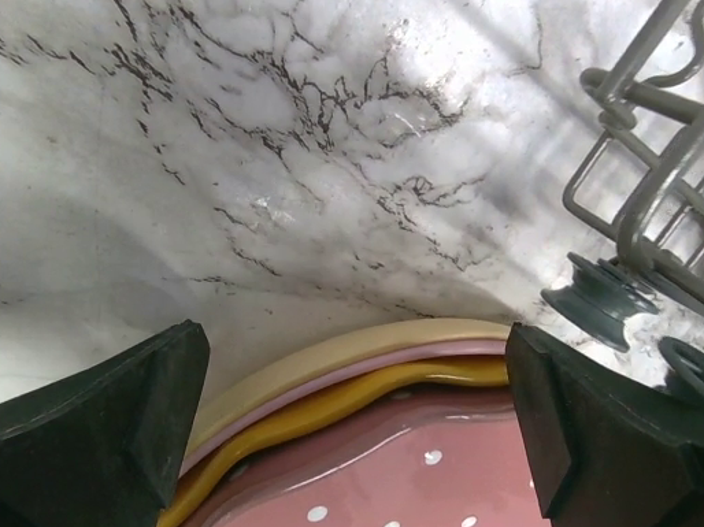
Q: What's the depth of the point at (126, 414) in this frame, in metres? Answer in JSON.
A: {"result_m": 0.103}
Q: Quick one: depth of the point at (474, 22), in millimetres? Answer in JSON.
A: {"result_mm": 136}
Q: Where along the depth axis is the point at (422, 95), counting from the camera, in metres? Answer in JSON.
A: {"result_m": 0.143}
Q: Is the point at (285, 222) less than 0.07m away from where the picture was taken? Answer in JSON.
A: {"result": false}
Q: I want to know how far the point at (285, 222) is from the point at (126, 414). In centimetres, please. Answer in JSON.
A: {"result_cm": 6.7}
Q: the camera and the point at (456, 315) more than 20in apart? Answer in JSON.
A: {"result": false}
